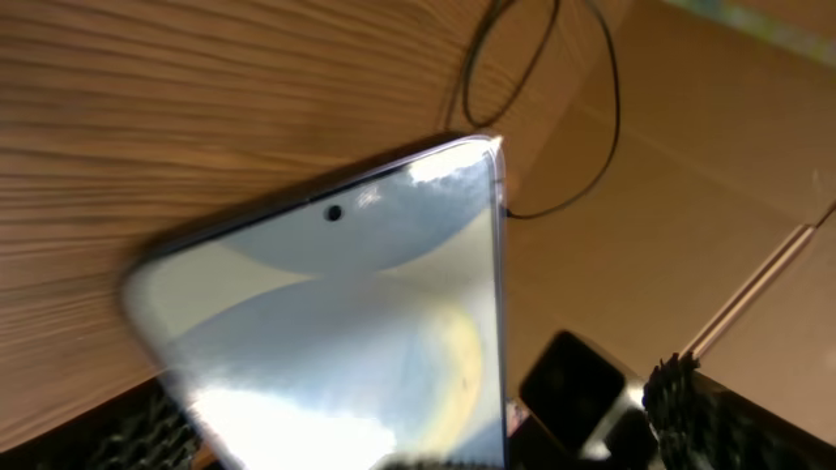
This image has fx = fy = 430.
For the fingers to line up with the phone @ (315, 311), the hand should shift 1.9 centimetres left.
